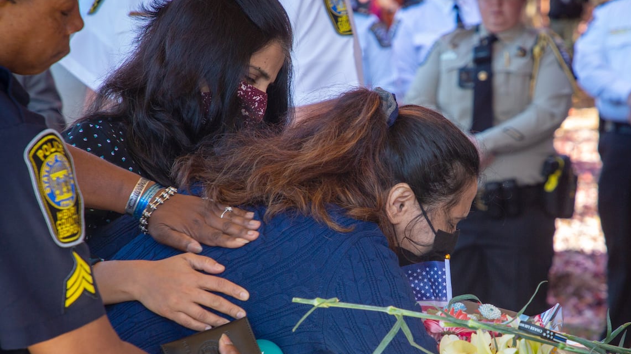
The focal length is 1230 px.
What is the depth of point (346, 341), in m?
1.476
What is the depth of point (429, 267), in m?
1.683
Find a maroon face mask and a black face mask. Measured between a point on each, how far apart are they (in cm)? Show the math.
Maroon face mask: pixel (246, 103), depth ≈ 183.1 cm
Black face mask: pixel (436, 249), depth ≈ 168.2 cm
Gap in the image plane ≈ 35.1 cm
Depth gap = 183.1 - 168.2 = 14.9 cm
Distance = √(gap in the image plane² + depth gap²) = √(35.1² + 14.9²) = 38.1 cm
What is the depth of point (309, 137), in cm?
162.8
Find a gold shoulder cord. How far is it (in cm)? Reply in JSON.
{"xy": [559, 57], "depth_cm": 306.3}
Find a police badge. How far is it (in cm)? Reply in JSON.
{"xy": [56, 186], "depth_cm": 127.8}
